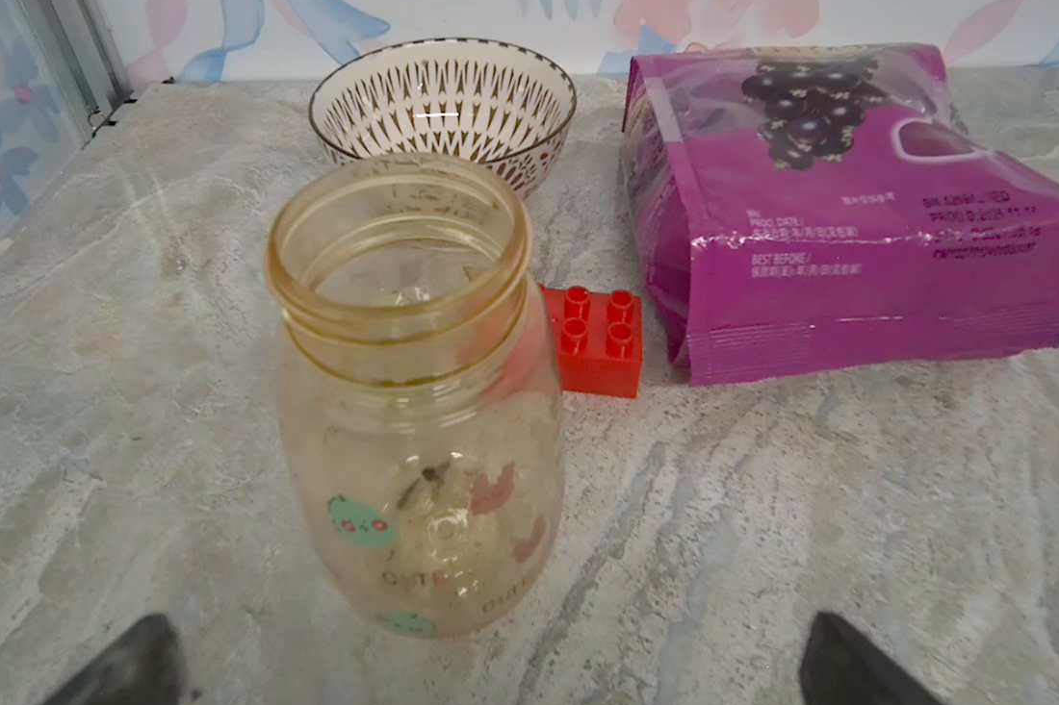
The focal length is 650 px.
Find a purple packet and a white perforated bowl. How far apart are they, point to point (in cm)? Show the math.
Purple packet: pixel (844, 237), depth: about 19.9 cm
White perforated bowl: pixel (478, 101), depth: about 32.2 cm
Difference across the image: about 13.5 cm
Depth difference = 32.2 - 19.9 = 12.3 cm
Distance = sqrt(difference across the image^2 + depth difference^2) = sqrt(13.5^2 + 12.3^2) = 18.3 cm
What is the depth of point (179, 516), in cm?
21.1
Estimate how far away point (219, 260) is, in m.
0.30
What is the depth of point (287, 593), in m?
0.19
